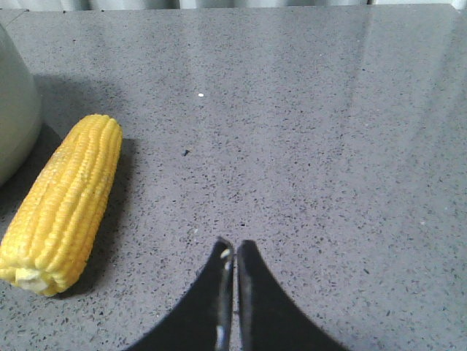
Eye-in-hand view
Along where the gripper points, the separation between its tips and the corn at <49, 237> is 9.0 centimeters.
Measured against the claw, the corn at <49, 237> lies left.
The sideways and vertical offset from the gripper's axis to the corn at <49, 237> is 11.1 centimeters to the left and 4.3 centimeters down.
